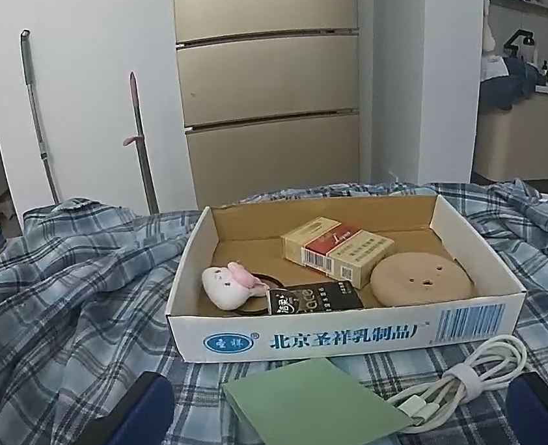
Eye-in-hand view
I'd like the distance from the camera to the point at 223,308.
(a) 1197 mm (b) 147 mm (c) 295 mm (d) 594 mm
Answer: (c)
The point at 542,12 or the point at 184,421: which one is nearer the camera?
(a) the point at 542,12 (b) the point at 184,421
Answer: (b)
Compute the depth of the point at 368,11 in camera coordinates.
(a) 506 mm (b) 879 mm (c) 1525 mm (d) 292 mm
Answer: (c)
